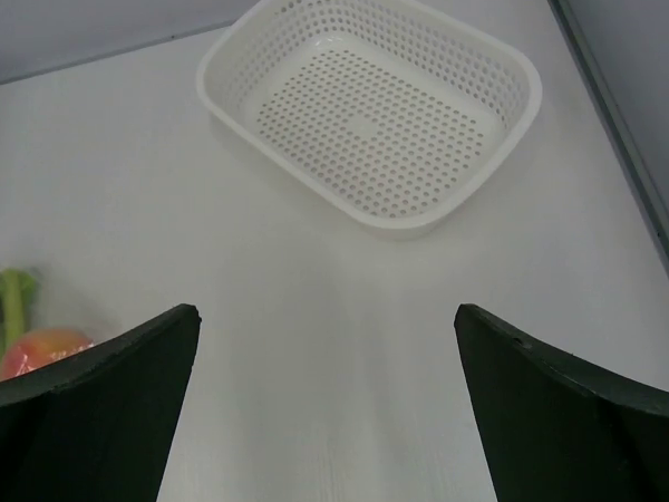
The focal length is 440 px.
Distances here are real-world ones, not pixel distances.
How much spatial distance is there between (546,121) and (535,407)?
1.550 ft

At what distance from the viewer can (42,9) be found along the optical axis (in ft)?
2.04

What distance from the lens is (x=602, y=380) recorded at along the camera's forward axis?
85mm

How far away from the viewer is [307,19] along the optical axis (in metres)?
0.56

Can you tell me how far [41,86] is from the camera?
2.254 ft

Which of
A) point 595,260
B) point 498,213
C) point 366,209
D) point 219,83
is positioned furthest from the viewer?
point 219,83

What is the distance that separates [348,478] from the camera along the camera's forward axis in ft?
1.27

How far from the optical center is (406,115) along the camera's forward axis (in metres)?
0.52

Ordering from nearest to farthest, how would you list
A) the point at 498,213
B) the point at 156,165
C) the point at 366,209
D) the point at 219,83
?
the point at 498,213, the point at 366,209, the point at 219,83, the point at 156,165

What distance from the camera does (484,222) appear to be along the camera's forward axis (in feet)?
1.49

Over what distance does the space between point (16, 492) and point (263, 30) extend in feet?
1.87

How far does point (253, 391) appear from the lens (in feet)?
1.43

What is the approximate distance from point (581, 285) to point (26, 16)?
0.80 m

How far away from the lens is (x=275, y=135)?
1.798 ft

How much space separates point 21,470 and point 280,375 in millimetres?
382

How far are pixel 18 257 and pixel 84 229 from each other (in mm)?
97

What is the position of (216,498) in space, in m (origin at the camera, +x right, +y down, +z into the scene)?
(-0.110, 0.230, 0.404)

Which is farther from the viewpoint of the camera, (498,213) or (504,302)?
(498,213)

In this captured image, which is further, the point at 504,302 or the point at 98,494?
the point at 504,302

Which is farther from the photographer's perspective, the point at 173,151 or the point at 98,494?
the point at 173,151

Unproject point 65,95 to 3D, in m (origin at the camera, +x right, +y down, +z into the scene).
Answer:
(-0.414, -0.240, 0.668)

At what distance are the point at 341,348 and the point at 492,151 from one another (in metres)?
0.27

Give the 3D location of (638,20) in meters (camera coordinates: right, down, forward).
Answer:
(0.309, -0.234, 0.438)
